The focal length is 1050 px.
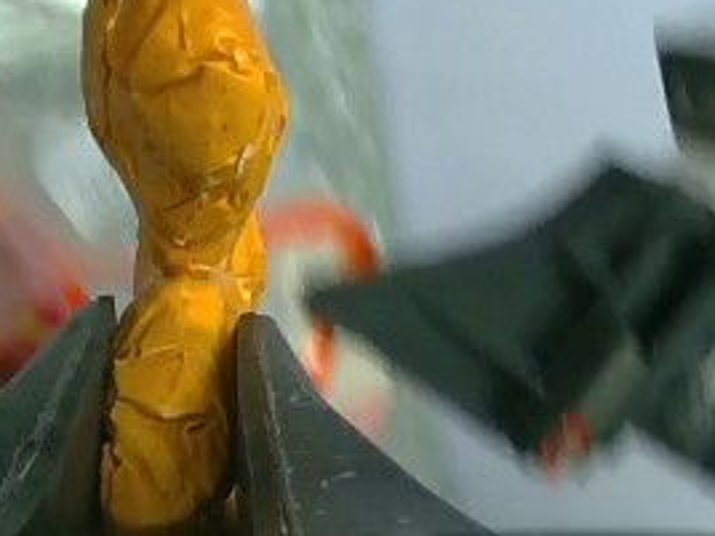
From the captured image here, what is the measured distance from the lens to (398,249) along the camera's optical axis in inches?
35.33

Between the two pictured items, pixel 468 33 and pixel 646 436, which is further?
pixel 468 33

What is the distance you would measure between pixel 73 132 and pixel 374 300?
299mm

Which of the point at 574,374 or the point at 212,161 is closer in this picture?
the point at 212,161

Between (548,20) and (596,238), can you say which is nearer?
(596,238)

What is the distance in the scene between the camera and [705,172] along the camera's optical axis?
1.165 feet

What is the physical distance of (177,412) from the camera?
0.387ft

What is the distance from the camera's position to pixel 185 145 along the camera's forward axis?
112mm

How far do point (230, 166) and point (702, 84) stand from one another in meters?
0.28

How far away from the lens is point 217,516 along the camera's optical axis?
4.65 inches

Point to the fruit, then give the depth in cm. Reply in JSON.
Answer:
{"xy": [169, 70], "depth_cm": 10.9}

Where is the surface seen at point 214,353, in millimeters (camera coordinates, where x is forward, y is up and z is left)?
(124, -10, 17)

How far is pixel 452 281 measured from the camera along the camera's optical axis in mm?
337

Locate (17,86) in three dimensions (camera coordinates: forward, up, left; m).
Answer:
(0.538, 0.097, 0.182)

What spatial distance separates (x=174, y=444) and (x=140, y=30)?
4.6 cm

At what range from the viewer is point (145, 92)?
110mm

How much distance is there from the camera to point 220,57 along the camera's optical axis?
0.11 meters

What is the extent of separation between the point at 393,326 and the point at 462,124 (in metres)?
0.60
